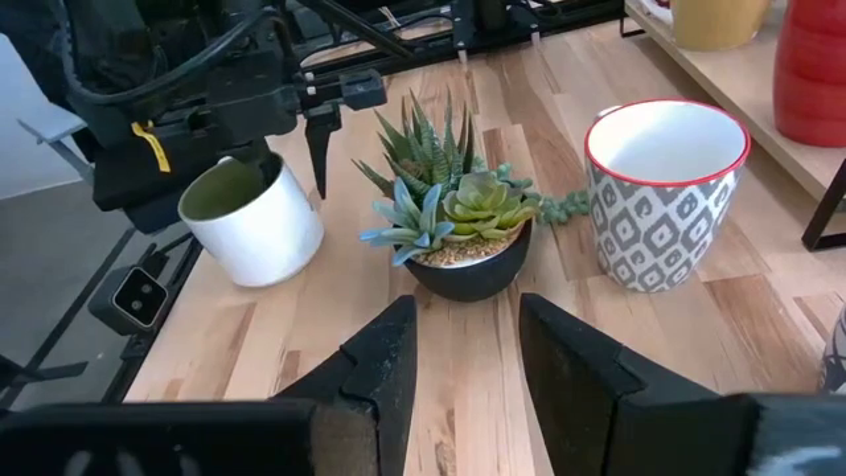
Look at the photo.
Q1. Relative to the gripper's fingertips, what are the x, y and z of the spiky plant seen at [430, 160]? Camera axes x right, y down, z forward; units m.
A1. (-0.011, -0.072, 0.187)

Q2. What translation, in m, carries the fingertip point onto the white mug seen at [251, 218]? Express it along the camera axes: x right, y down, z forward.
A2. (-0.151, -0.034, 0.228)

